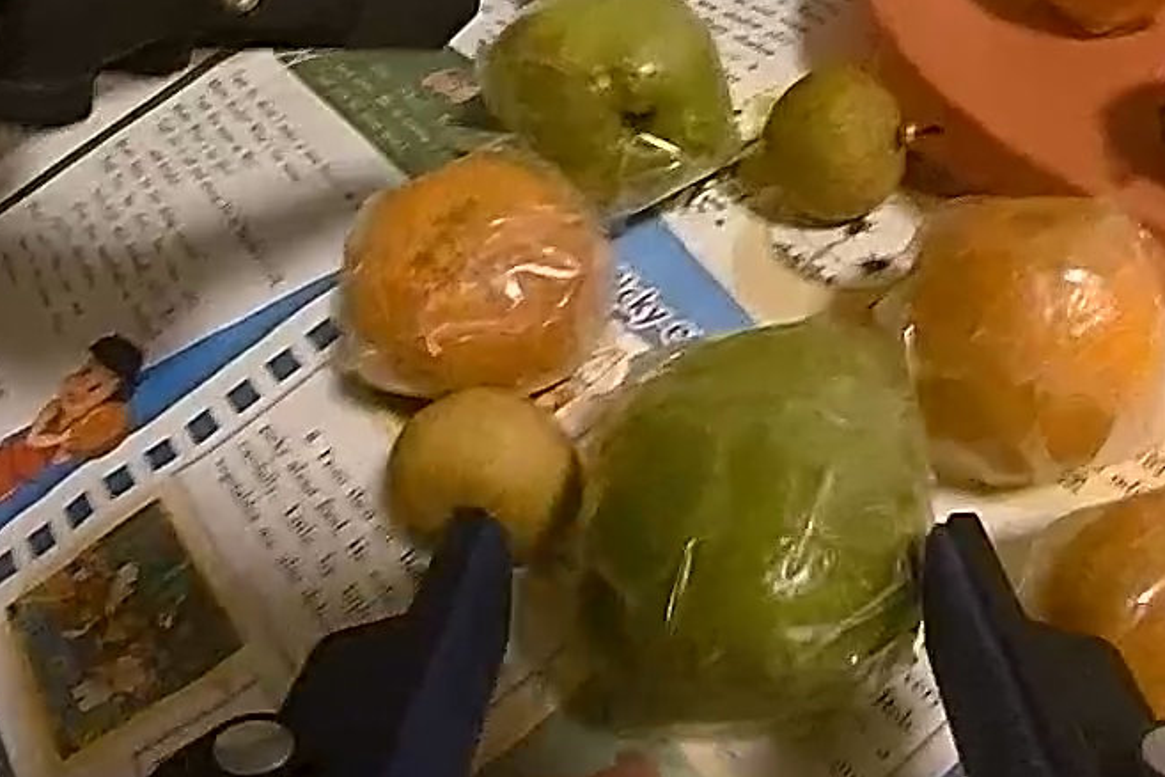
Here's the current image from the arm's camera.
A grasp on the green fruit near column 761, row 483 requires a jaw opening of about 0.040 metres.
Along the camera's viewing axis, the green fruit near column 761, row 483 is 0.116 metres out.
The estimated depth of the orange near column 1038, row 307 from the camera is 0.133 metres.
